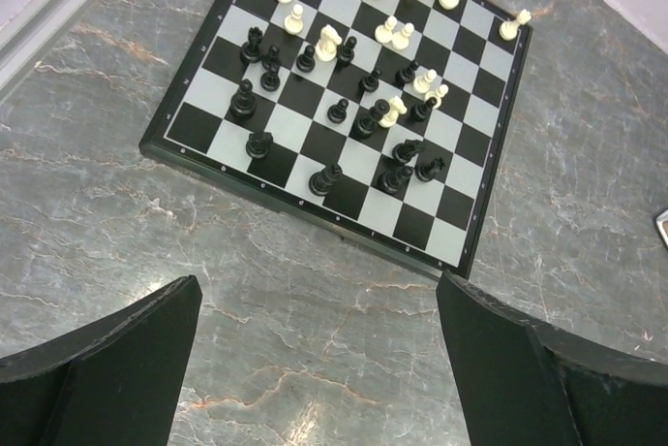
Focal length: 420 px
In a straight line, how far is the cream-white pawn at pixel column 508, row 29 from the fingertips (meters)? 0.383 metres
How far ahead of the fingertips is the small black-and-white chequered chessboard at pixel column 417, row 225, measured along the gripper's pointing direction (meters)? 0.147 metres
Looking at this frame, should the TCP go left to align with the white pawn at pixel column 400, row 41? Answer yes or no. no
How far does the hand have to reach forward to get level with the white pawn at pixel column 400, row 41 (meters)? 0.286 metres
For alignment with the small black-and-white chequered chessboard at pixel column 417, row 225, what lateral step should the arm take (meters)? 0.081 metres right
